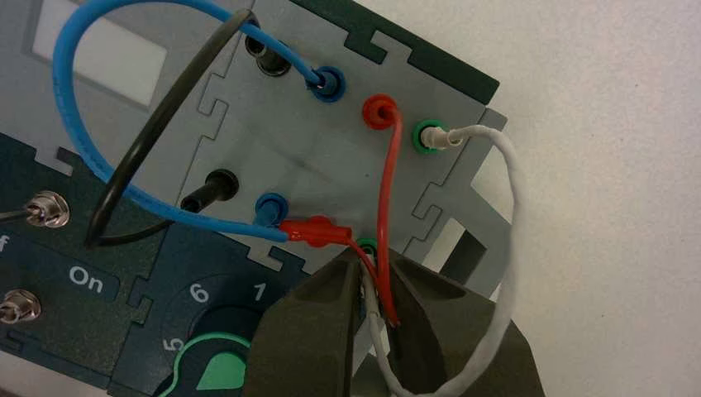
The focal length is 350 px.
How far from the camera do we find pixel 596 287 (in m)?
0.254

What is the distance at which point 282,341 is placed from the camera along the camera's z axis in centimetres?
7.1

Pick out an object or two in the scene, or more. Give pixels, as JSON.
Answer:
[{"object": "white wire", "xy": [514, 208]}]

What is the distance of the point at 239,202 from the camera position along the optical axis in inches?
5.97

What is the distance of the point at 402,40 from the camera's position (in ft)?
0.440

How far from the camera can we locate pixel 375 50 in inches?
5.30

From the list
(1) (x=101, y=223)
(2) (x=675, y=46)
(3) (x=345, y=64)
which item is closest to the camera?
(1) (x=101, y=223)

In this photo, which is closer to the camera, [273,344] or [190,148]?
[273,344]

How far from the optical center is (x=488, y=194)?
23.8 cm

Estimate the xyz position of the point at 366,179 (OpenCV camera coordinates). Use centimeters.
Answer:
(0.9, -0.9, 14.8)

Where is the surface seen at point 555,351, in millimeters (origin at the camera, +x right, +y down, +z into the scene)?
(163, 116, 269)

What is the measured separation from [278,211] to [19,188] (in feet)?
0.376

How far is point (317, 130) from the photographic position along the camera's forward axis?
143 mm

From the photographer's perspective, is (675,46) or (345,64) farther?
(675,46)

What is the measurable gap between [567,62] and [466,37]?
0.213ft

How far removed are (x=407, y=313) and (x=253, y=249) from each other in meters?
0.087

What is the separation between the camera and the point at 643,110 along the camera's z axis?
221 mm

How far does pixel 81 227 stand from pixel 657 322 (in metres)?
0.376
